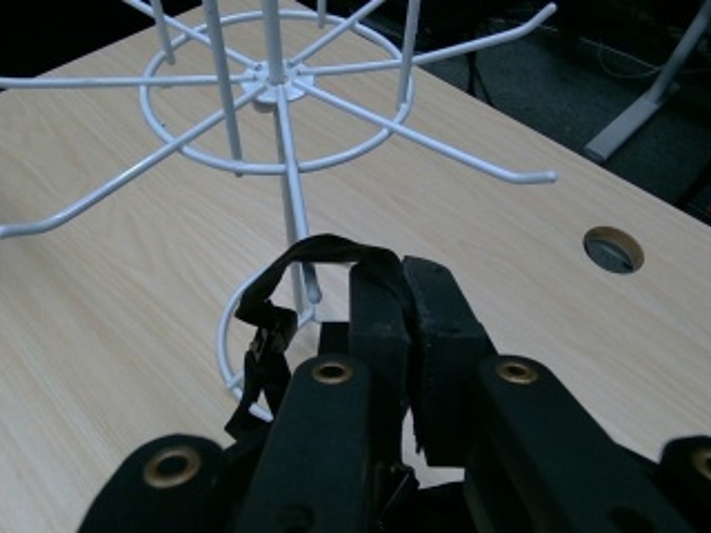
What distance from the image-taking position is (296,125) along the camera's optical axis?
0.477 meters

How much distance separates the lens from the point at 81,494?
0.921 ft

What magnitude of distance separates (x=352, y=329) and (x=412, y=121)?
17.14 inches

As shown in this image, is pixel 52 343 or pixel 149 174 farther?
pixel 149 174

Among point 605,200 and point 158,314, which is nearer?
point 158,314

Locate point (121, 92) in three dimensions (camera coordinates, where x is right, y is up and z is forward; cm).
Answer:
(-24.3, 18.1, 49.5)

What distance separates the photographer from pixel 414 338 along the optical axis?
0.088 meters

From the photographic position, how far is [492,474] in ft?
0.233

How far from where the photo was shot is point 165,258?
0.380 meters

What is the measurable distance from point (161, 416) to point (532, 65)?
1748 millimetres

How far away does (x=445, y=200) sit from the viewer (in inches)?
16.79

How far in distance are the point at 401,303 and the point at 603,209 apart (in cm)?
39.9

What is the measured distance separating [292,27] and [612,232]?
1.383 ft

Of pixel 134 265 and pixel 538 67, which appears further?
pixel 538 67

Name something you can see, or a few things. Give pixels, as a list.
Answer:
- strap (272,323)

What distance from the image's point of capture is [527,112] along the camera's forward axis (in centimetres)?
153.3

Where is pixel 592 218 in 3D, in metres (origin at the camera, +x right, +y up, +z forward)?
(0.207, 0.042, 0.423)

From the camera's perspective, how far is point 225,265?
1.242 feet
